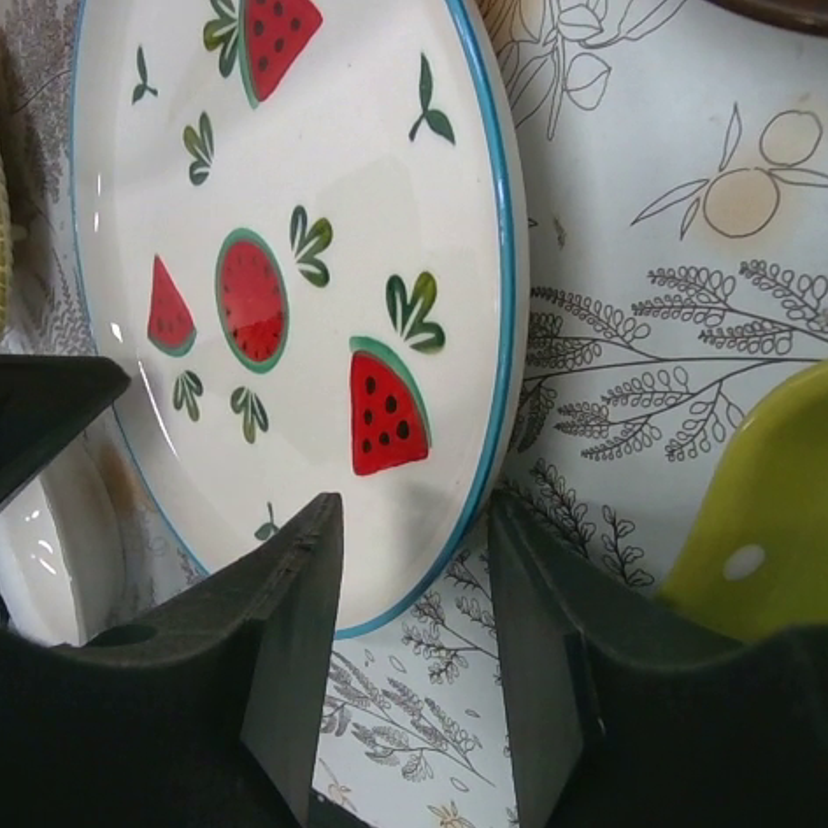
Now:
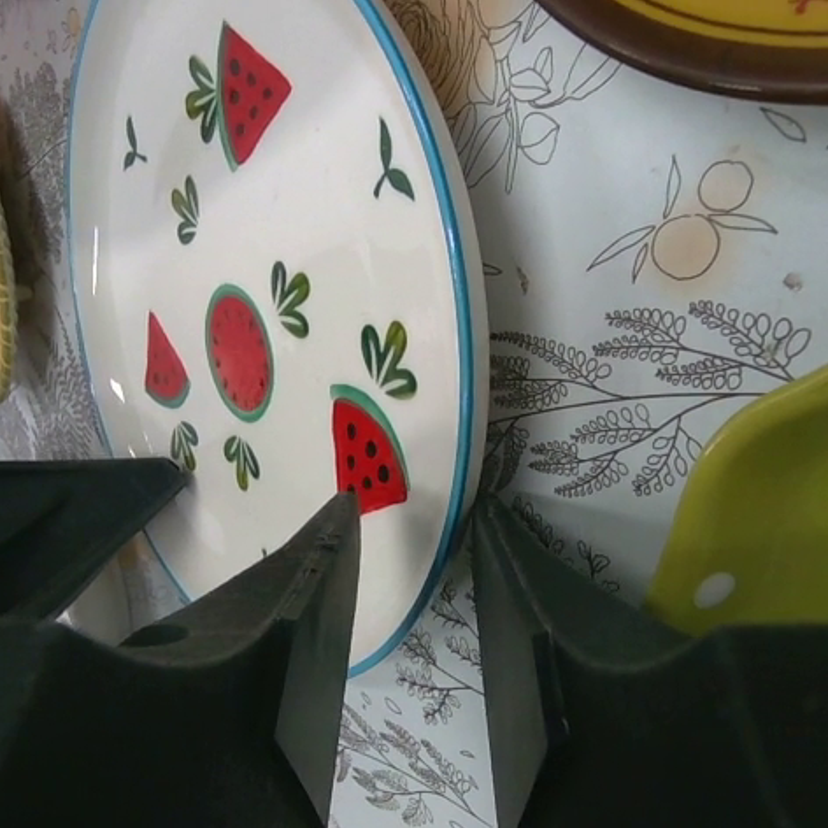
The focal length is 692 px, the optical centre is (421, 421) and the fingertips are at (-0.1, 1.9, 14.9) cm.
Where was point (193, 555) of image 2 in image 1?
[193, 508]
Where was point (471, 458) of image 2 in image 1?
[503, 421]
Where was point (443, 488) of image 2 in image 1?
[470, 448]
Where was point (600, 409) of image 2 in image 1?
[635, 371]
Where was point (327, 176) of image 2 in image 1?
[353, 116]
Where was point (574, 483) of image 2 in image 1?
[602, 446]
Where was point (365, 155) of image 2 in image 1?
[402, 94]
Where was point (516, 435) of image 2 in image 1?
[543, 395]
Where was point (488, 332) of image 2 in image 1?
[529, 288]
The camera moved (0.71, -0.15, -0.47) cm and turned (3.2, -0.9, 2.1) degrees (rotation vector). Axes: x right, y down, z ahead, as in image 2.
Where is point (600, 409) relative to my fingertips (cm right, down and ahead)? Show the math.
In image 1: (635, 371)
Lens distortion: small
Corrected for the turn = (635, 371) rotated by (-3.2, 0.9, -2.1) degrees = (645, 402)
Disparity in x = 645 - 600 = 45 px
Pixels from centre = 645 - 421 = 224 px
Depth = (focal length × move right - pixels from centre × move ahead) / disparity = (692 × 0.71 - 224 × (-0.47)) / 45 = (491.32 - (-105.28)) / 45 = 596.6 / 45 = 13.3 cm
Right of the camera = (x - centre x) × depth / focal length = (600 - 421) × 13.3 / 692 = 3.4 cm
Down from the camera = (y - centre y) × depth / focal length = (409 - 421) × 13.3 / 692 = -0.2 cm
Offset = (right, down, depth) - fingertips = (3.4, -0.2, 13.3) - (-0.1, 1.9, 14.9) = (3.5, -2.1, -1.6) cm
Would the fingertips close on that exact spot? no
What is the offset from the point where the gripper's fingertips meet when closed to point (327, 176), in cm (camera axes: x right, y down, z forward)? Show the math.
In image 1: (353, 116)
Lens distortion: small
Corrected for the turn = (353, 116) rotated by (-3.2, 0.9, -2.1) degrees = (355, 164)
Disparity in x = 355 - 327 = 28 px
Pixels from centre = 355 - 421 = -66 px
Depth = (focal length × move right - pixels from centre × move ahead) / disparity = (692 × 0.71 - (-66) × (-0.47)) / 28 = (491.32 - 31.02) / 28 = 460.3 / 28 = 16.4 cm
Right of the camera = (x - centre x) × depth / focal length = (327 - 421) × 16.4 / 692 = -2.2 cm
Down from the camera = (y - centre y) × depth / focal length = (176 - 421) × 16.4 / 692 = -5.8 cm
Offset = (right, down, depth) - fingertips = (-2.2, -5.8, 16.4) - (-0.1, 1.9, 14.9) = (-2.1, -7.7, 1.5) cm
Would the fingertips close on that exact spot? no
